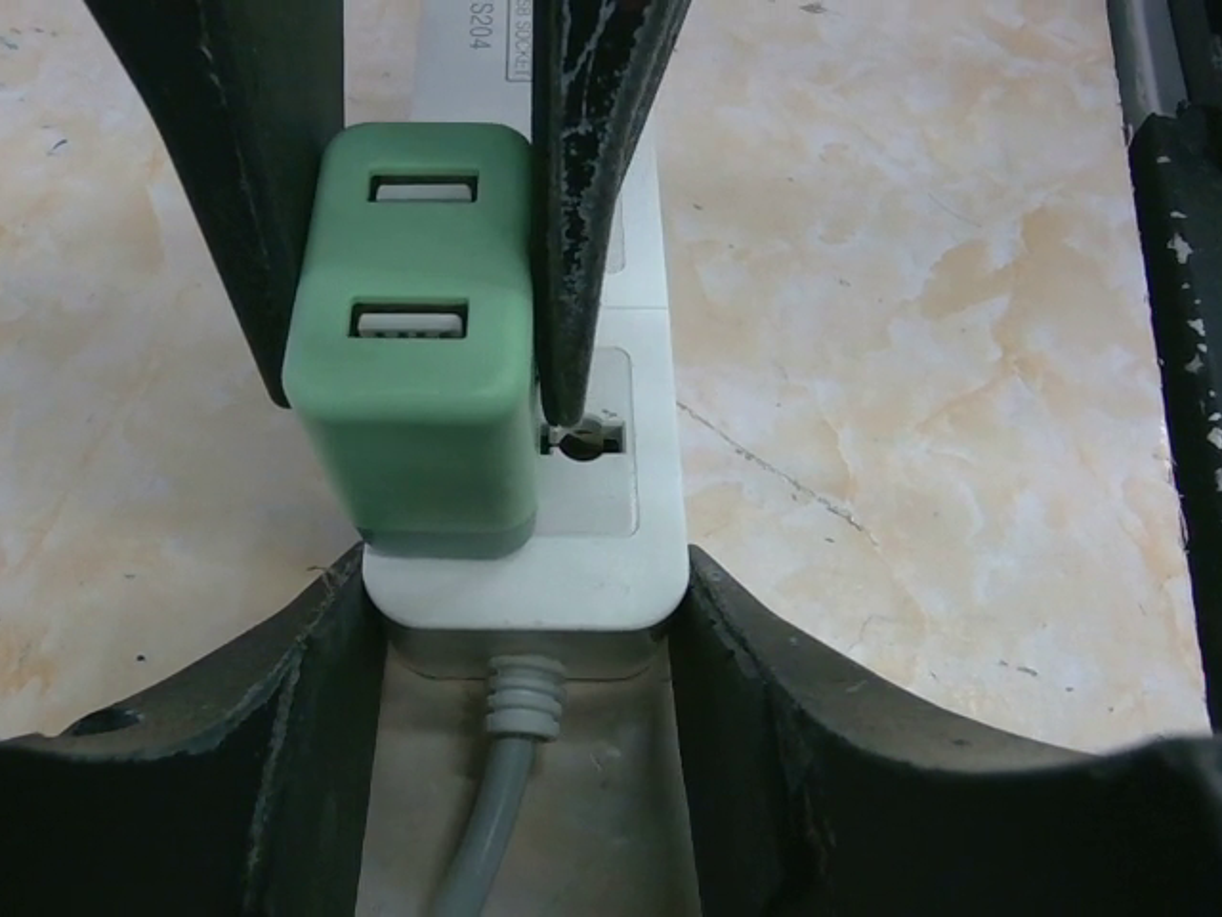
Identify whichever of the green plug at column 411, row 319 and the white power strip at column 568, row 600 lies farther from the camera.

white power strip

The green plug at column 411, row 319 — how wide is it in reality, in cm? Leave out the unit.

2.5

